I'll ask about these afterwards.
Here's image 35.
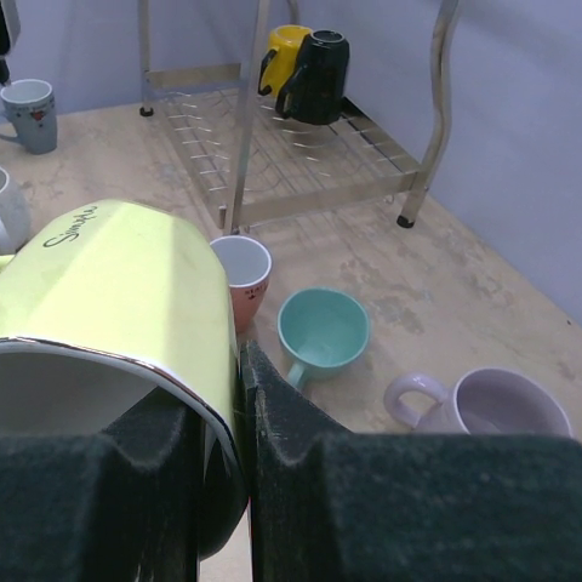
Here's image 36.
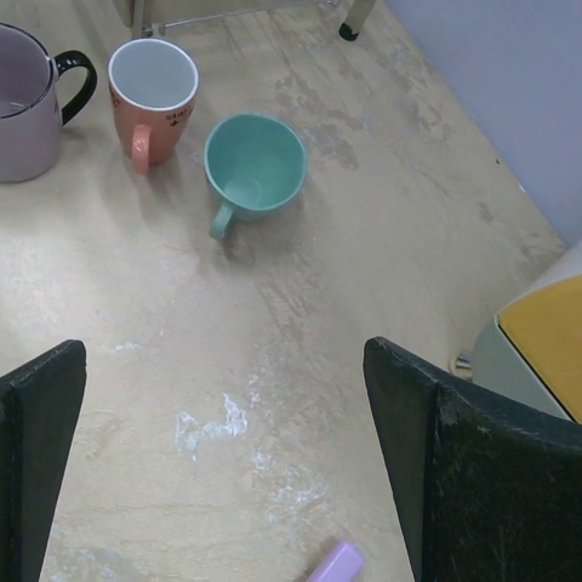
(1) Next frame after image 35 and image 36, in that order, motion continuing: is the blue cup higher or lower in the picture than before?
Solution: higher
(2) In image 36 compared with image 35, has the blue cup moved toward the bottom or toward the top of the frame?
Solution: toward the top
